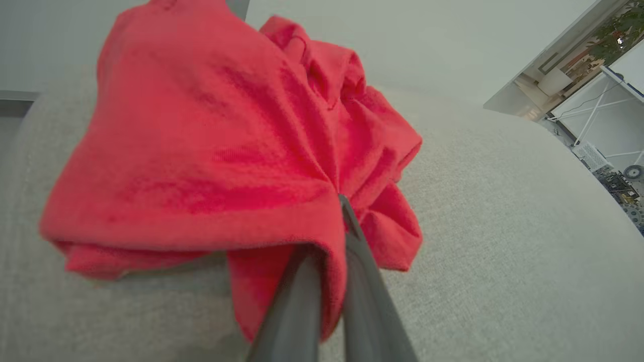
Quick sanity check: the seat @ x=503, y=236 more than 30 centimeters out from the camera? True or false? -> False.
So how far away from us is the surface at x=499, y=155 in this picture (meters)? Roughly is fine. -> That's 0.35 meters.
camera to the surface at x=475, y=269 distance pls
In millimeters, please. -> Depth: 178 millimeters.
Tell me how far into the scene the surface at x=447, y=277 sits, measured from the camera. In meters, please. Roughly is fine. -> Its depth is about 0.16 meters.
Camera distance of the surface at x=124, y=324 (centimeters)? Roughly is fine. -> About 10 centimeters.
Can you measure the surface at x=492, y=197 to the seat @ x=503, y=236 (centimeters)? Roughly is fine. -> It's about 5 centimeters.
